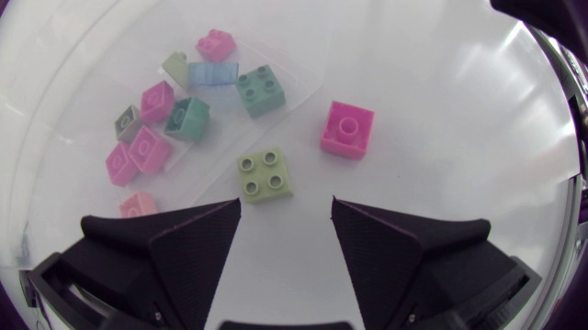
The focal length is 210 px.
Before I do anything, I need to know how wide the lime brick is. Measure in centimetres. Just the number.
3.1
